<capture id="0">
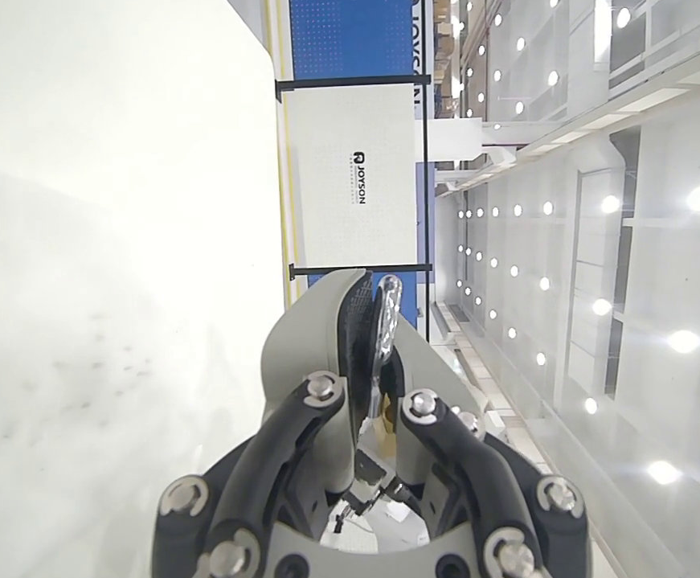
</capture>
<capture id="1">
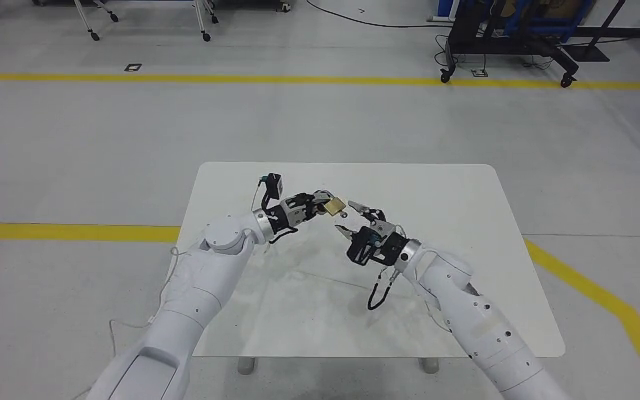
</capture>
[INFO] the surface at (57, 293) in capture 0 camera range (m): 0.22
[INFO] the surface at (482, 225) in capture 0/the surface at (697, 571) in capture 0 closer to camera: surface at (697, 571) in capture 0
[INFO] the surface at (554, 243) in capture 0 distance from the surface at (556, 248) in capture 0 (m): 0.13
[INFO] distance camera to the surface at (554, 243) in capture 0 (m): 8.66
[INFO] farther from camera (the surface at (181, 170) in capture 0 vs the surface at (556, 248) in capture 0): surface at (556, 248) in capture 0
